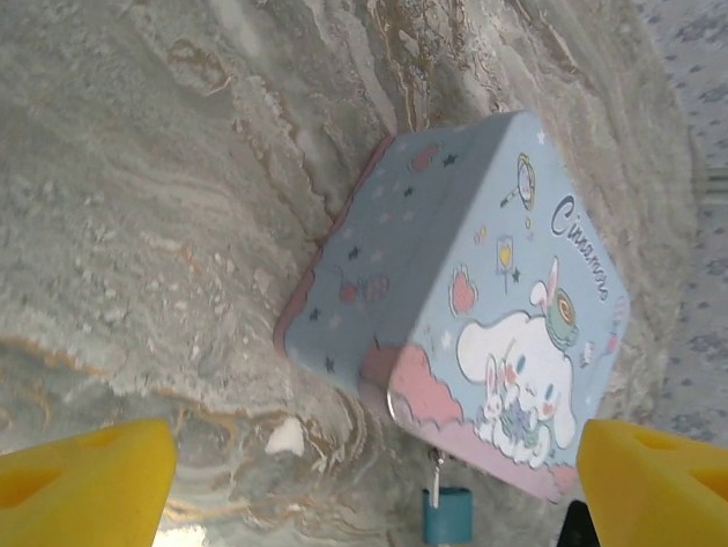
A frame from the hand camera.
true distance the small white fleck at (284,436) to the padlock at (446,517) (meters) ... 0.086
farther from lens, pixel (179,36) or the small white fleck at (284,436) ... small white fleck at (284,436)
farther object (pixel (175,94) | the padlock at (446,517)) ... padlock at (446,517)
